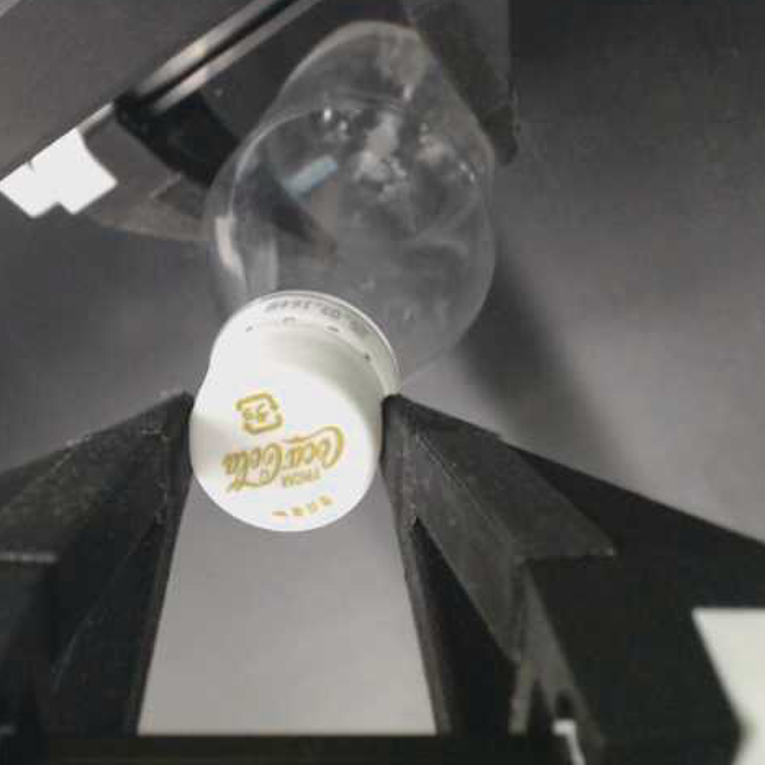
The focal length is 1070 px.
> What is the distance between the camera and the white bottle cap at [289, 411]?
A: 277 mm B: 482 mm C: 838 mm D: 159 mm
D
> Compute the real length of the white bottle cap at [289, 411].
A: 11 mm B: 40 mm C: 76 mm D: 21 mm
B
> Check whether the width of the white bottle cap at [289, 411] is under 50 mm.
A: Yes B: No
A
